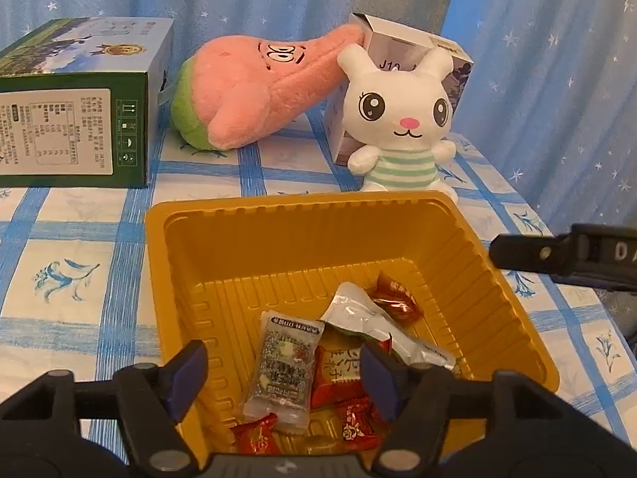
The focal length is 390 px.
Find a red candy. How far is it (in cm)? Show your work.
Pixel: (394, 299)
Edges: (376, 282), (418, 320)
Apparent size = √((418 − 376)² + (320 − 282)²) = 57 px
True size ≈ 4.9 cm
Depth = focal length × true size ÷ apparent size = 390 × 4.9 ÷ 57 = 33.5 cm
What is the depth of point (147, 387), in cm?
8.6
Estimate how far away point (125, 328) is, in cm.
27.1
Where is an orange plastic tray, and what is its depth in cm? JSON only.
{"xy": [274, 225], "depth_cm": 30.2}
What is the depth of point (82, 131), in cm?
32.3
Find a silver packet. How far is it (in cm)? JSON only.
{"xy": [369, 319], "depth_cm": 28.8}
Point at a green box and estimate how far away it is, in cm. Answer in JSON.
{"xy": [65, 104], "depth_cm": 30.1}
